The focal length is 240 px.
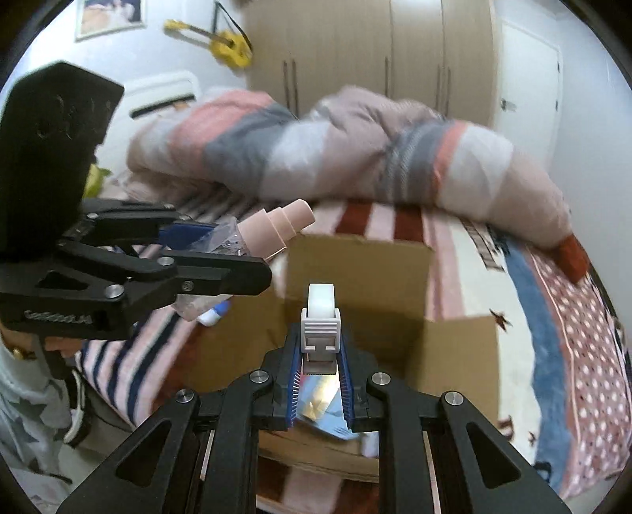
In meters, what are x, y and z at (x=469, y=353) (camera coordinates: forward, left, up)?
(0.166, -0.129, -0.070)

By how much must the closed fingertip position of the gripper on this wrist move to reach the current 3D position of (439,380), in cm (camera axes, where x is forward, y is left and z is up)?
(3.5, -9.9, -5.3)

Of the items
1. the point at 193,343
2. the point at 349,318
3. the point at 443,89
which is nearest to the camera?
the point at 349,318

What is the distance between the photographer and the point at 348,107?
567 mm

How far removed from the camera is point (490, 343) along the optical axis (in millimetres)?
160

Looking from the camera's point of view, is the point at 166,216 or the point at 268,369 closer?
the point at 268,369

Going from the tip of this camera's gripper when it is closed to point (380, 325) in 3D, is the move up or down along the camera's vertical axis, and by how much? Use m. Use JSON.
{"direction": "down", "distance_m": 0.022}

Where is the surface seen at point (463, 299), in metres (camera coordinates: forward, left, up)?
(0.374, -0.265, -0.052)

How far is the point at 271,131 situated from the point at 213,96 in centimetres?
29.5

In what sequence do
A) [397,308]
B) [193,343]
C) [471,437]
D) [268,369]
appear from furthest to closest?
1. [193,343]
2. [397,308]
3. [268,369]
4. [471,437]

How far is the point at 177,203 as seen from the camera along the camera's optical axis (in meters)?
0.75

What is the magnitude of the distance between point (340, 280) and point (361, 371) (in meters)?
0.16

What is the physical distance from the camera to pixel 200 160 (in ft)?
1.83

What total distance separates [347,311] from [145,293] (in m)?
0.20

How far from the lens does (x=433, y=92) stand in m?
1.35

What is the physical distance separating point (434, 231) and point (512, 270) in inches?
8.58

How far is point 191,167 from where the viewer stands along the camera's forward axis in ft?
1.93

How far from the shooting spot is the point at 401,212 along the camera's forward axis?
60.7 cm

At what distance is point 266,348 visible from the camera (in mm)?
240

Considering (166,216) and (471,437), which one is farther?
(166,216)

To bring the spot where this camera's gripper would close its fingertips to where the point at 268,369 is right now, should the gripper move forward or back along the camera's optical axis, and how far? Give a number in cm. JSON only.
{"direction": "back", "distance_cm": 4.4}

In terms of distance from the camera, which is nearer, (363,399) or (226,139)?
(363,399)

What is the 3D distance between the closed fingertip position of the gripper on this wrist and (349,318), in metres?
0.13

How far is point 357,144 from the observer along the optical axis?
54.8 centimetres

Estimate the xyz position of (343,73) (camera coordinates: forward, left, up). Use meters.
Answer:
(1.485, -0.227, 1.582)

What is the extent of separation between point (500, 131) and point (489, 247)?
214.2cm

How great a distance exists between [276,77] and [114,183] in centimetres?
165.4
